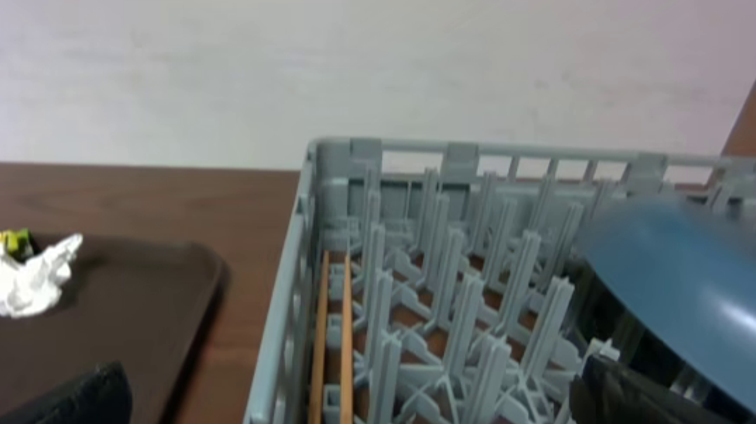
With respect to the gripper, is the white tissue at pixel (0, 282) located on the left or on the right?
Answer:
left
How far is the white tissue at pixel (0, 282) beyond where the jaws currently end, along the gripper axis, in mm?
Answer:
224
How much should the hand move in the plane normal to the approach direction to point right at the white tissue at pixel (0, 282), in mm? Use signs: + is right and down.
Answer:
-265, 108
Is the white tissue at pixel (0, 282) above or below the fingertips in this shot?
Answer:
above
